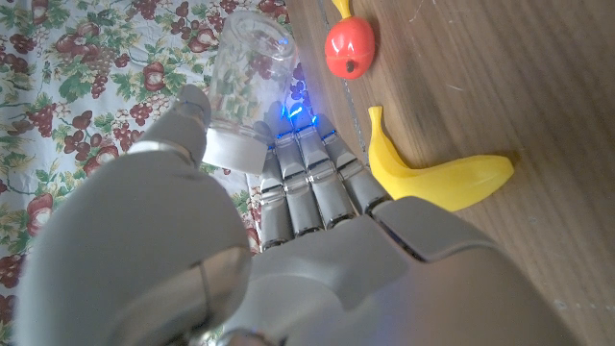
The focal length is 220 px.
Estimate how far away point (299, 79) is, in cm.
64.5
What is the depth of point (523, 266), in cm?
13.7
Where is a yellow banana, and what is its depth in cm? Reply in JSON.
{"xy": [437, 175], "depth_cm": 15.4}
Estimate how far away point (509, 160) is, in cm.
13.1
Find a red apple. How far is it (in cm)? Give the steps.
Location: (350, 50)
Edge pixels: (325, 48), (375, 48)
Size in pixels = 375 - 325 = 50 px
Physical size ≈ 5.5 cm
Depth = focal length * physical size / size in pixels = 220 * 5.5 / 50 = 24.2 cm
